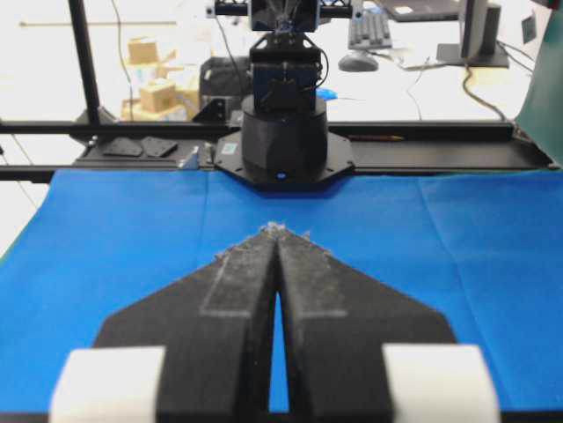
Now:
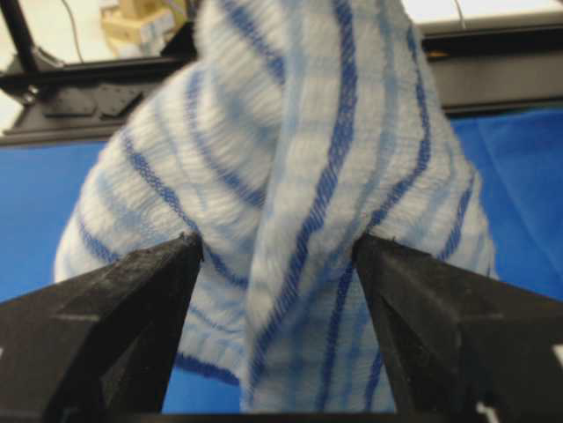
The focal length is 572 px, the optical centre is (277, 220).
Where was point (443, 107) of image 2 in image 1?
[396, 167]
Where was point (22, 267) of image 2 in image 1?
[92, 239]
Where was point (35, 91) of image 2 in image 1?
[95, 138]
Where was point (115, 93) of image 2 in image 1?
[158, 143]
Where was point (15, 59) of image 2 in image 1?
[84, 113]
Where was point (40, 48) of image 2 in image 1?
[103, 107]
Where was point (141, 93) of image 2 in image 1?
[177, 145]
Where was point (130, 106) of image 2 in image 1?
[169, 152]
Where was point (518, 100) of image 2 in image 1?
[449, 168]
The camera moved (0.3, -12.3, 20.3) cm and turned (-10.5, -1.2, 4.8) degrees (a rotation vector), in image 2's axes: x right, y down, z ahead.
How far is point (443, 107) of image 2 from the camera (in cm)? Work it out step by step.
Same point in image 1: (396, 167)
Lens distortion: small
Corrected for the turn = (396, 167) rotated by (10.5, 1.2, -4.8) degrees = (404, 47)
Disparity in y = 47 - 107 = -60 px
Pixels from centre = 47 - 220 = -173 px
Depth = (focal length * move down - pixels from centre * move ahead) / disparity = (572 * (-12.3) - (-173) * 20.3) / (-60) = (-7035.6 - (-3511.9)) / (-60) = -3523.7 / (-60) = 58.7 cm
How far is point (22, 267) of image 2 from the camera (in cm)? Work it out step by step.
Same point in image 1: (92, 239)
Lens distortion: small
Corrected for the turn = (92, 239) rotated by (10.5, 1.2, -4.8) degrees = (102, 149)
Disparity in y = 149 - 267 = -118 px
Pixels from centre = 149 - 220 = -71 px
Depth = (focal length * move down - pixels from centre * move ahead) / disparity = (572 * (-12.3) - (-71) * 20.3) / (-118) = (-7035.6 - (-1441.3)) / (-118) = -5594.3 / (-118) = 47.4 cm
